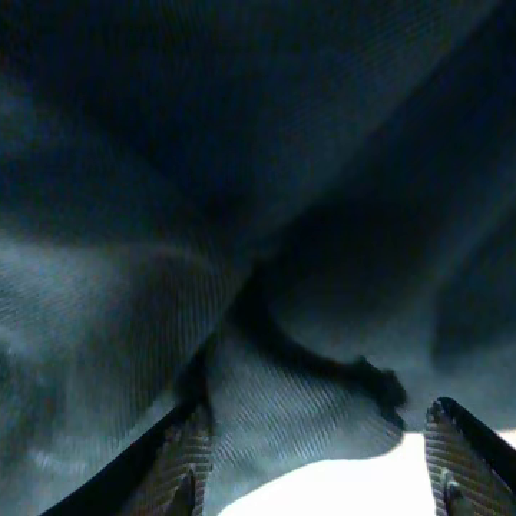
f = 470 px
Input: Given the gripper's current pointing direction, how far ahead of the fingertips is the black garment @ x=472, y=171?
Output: 0.5 in
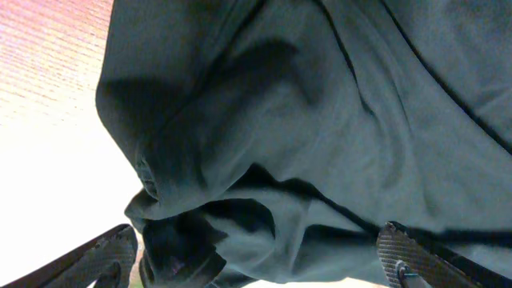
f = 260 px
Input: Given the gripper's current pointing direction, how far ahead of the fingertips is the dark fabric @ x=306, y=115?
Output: 4.1 in
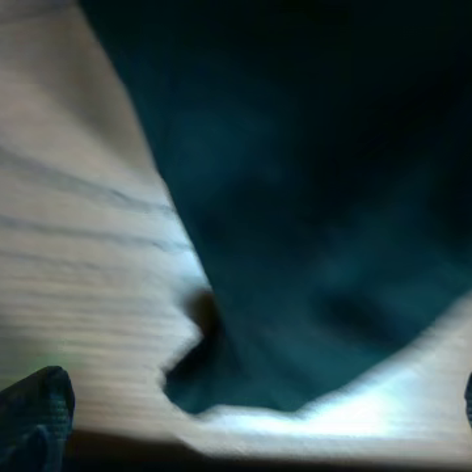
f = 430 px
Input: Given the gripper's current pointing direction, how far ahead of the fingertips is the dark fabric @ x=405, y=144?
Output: 1.9 in
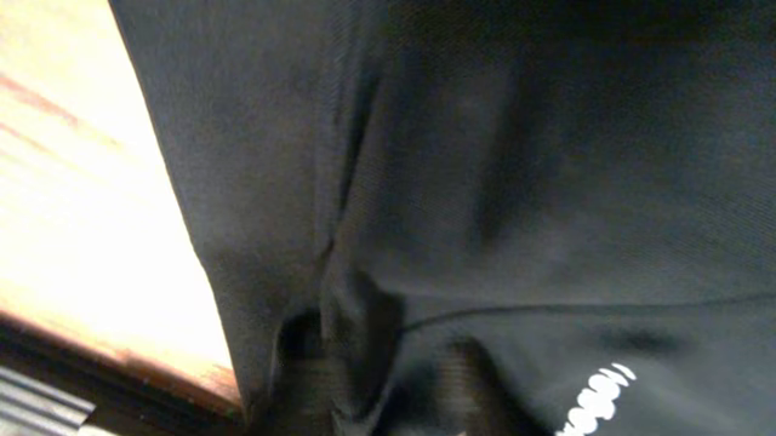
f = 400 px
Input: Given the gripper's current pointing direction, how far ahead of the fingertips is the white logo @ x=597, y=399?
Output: 1.2 in
